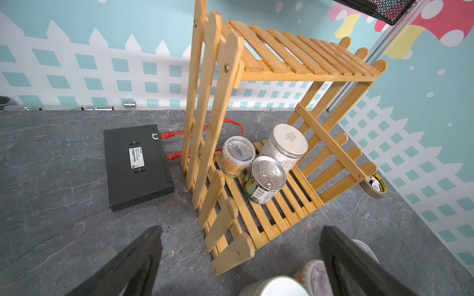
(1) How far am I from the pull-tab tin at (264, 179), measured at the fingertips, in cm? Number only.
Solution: 23.0
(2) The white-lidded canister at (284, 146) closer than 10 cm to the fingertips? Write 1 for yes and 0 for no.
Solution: 0
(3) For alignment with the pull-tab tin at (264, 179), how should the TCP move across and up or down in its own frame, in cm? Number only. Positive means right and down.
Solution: [4.9, 11.4]
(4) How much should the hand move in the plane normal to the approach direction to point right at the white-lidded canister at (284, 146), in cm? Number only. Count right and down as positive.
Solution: [9.3, 7.0]
